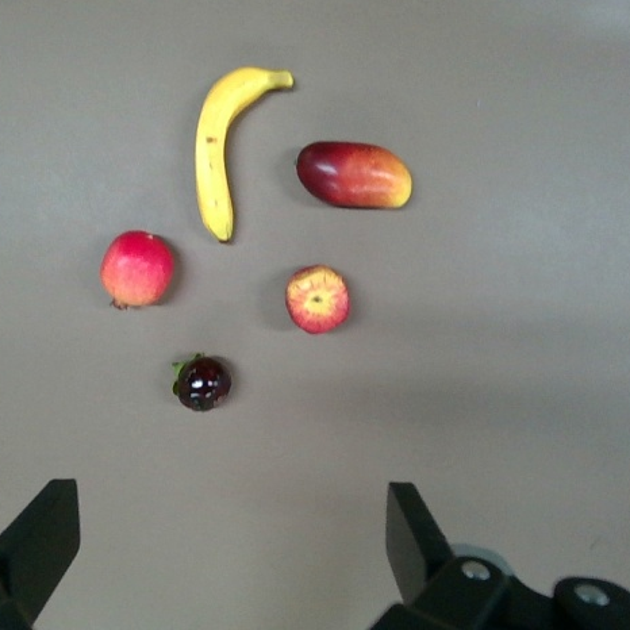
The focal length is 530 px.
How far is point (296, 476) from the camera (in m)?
0.622
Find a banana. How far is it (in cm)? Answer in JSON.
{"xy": [214, 145], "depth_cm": 54.4}
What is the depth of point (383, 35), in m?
0.560
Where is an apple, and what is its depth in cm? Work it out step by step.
Pixel: (318, 298)
Endpoints: (317, 265), (317, 333)
Size in the image = 333 − 265 = 68 px
Real size ≈ 6.9 cm
Distance = focal length × real size ÷ size in the image = 530 × 6.9 ÷ 68 = 53.8 cm
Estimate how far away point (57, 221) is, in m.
0.595
